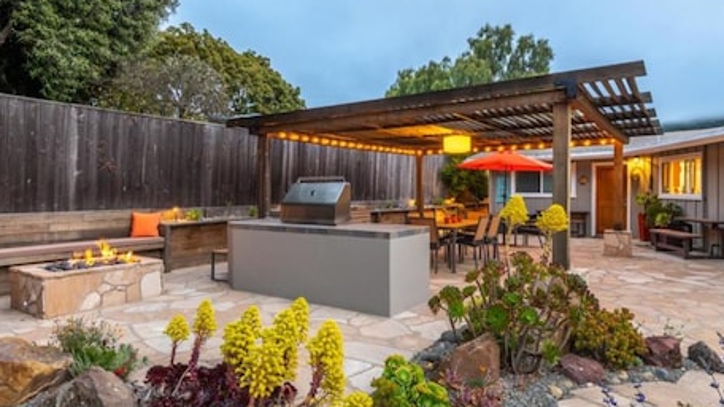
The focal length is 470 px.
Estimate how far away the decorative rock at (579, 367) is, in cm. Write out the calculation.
Edge pixels: (558, 364), (606, 377)
Real span ≈ 32.6 cm
Apparent span = √((606 − 558)² + (377 − 364)²) = 50 px
Depth = focal length × real span ÷ apparent span = 470 × 32.6 ÷ 50 = 306.4 cm
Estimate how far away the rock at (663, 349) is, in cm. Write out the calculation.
Edge pixels: (643, 356), (682, 356)
Real span ≈ 27.5 cm
Apparent span = 682 − 643 = 39 px
Depth = focal length × real span ÷ apparent span = 470 × 27.5 ÷ 39 = 331.4 cm
